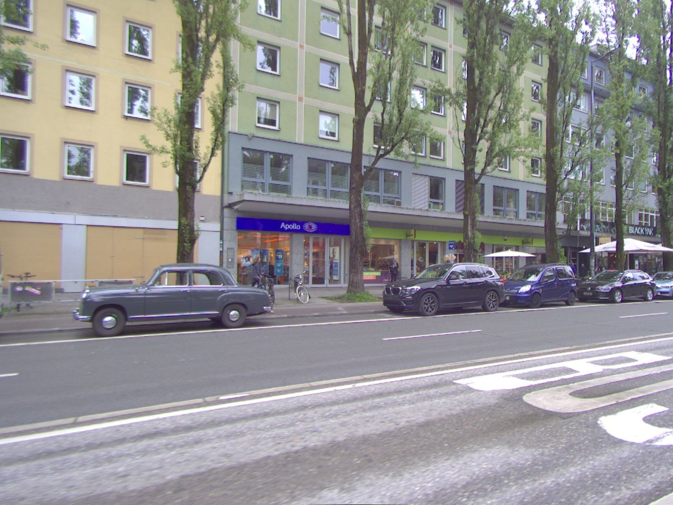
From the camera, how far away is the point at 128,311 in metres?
9.38

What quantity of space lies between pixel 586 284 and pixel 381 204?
35.9ft

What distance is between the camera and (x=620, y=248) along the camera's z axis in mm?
33201

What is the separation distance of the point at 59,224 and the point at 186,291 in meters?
11.9

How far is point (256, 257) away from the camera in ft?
61.9

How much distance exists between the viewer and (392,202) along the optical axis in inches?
1009

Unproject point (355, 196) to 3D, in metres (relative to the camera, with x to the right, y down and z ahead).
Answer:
(0.87, -2.34, 18.08)

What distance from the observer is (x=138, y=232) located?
19.6 metres

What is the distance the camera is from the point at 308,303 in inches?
596

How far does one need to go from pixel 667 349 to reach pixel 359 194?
1312cm

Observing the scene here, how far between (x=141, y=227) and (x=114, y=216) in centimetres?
117

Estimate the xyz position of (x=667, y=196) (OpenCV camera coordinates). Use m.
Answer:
(25.14, -4.08, 30.10)

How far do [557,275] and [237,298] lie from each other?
13.4 meters

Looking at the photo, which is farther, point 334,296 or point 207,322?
point 334,296

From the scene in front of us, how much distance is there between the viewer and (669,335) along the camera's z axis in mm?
7696

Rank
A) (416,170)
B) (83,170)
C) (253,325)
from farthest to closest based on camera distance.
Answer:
1. (416,170)
2. (83,170)
3. (253,325)

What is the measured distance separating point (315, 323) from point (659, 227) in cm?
3263

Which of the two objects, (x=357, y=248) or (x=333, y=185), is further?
(x=333, y=185)

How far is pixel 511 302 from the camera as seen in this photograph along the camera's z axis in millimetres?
16168

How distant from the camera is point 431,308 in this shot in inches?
510

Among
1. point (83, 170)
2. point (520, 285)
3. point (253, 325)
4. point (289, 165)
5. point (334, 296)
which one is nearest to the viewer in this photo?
point (253, 325)

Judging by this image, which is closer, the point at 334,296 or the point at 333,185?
the point at 334,296

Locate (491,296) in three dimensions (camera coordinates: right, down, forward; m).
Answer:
(5.59, 1.52, 14.53)
